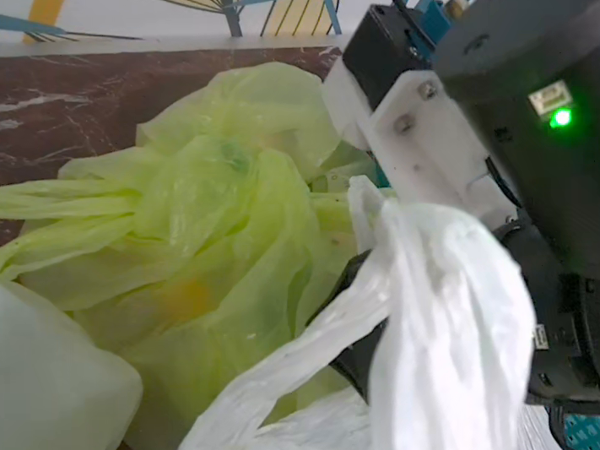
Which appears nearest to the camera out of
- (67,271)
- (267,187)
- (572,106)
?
(572,106)

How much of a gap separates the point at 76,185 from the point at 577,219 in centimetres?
25.6

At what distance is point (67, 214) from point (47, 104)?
0.200 m

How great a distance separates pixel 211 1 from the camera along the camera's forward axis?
21.78 inches

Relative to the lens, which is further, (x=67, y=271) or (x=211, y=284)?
(x=67, y=271)

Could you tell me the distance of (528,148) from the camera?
0.109 metres

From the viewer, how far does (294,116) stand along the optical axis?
1.089ft

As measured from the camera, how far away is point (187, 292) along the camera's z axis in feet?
0.986

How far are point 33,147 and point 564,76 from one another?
0.413 m

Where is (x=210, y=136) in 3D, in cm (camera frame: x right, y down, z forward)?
(-3.9, -4.0, 29.7)

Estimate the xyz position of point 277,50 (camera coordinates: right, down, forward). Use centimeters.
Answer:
(-1.6, -15.6, 56.8)

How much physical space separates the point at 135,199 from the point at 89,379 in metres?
0.078

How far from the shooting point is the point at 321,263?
0.888ft

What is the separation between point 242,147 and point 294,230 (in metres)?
0.051

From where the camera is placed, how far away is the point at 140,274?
0.991ft

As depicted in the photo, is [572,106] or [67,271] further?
[67,271]

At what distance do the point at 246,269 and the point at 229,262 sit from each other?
0.035 feet

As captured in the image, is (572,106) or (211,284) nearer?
(572,106)

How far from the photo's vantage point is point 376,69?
20.9 centimetres

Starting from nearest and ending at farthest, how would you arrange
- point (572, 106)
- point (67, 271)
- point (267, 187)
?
1. point (572, 106)
2. point (267, 187)
3. point (67, 271)

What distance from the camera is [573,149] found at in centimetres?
10.2

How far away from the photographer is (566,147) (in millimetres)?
103

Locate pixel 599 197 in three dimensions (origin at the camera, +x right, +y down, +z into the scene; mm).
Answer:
(61, -5, 105)
